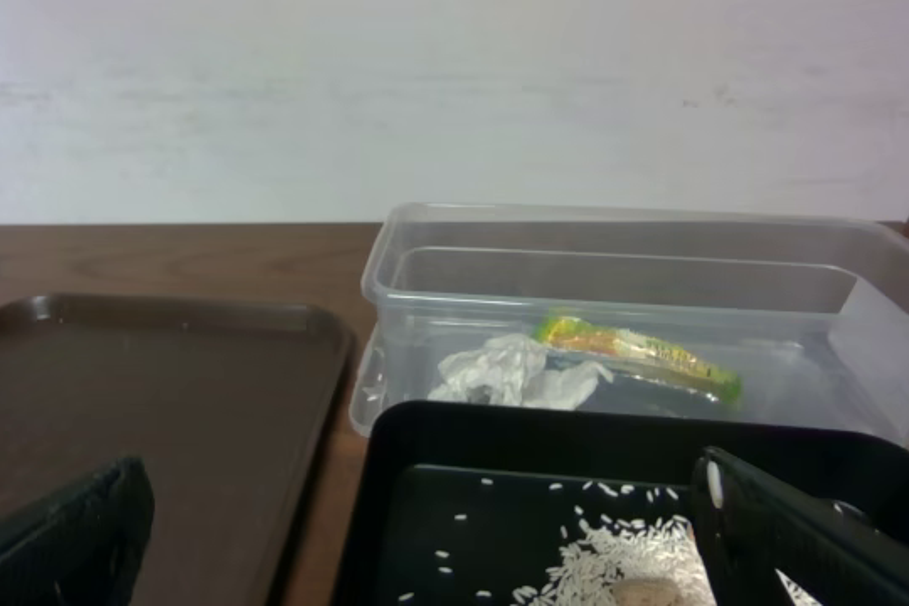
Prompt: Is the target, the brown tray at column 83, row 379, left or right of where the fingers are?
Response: left

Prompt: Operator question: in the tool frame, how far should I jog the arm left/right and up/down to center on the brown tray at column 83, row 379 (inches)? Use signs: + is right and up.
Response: [-9.0, -5.4]

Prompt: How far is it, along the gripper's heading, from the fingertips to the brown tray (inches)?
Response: 9.8

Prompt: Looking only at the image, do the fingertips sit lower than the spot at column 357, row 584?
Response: no

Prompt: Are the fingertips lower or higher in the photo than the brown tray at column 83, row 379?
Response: lower

